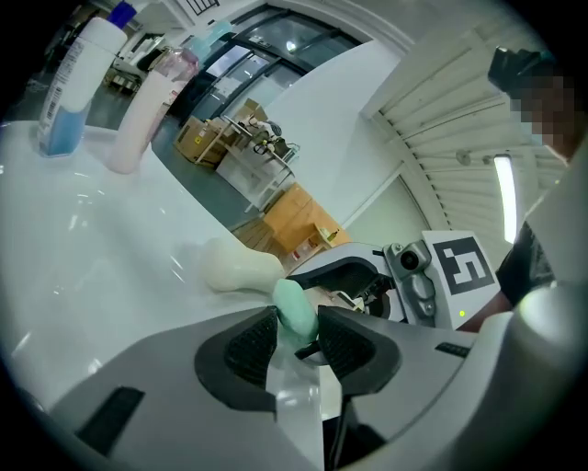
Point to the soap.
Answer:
(296, 311)

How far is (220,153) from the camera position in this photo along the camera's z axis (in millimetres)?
1731

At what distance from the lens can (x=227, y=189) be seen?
5.687 ft

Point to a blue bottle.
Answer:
(78, 78)

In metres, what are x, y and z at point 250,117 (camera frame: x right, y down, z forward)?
(-0.578, -1.545, 1.395)

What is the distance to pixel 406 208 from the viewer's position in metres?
2.26

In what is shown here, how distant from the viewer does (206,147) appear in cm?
142.2

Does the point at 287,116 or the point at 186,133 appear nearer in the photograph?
the point at 186,133

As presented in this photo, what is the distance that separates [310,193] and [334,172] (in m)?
0.53

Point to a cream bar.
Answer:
(234, 267)

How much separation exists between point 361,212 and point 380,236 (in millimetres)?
702

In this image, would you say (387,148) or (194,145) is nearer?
(194,145)

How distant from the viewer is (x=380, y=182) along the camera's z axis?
2061 millimetres

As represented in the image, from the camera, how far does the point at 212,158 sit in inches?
66.68

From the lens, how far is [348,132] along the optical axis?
1.83 metres

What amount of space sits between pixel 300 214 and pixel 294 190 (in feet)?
1.24

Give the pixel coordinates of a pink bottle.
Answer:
(147,101)

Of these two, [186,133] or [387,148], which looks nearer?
[186,133]

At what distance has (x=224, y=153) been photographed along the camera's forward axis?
5.959 ft

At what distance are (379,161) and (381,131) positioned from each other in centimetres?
53.4

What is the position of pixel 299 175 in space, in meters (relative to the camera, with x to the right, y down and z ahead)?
(0.051, -1.000, 2.084)
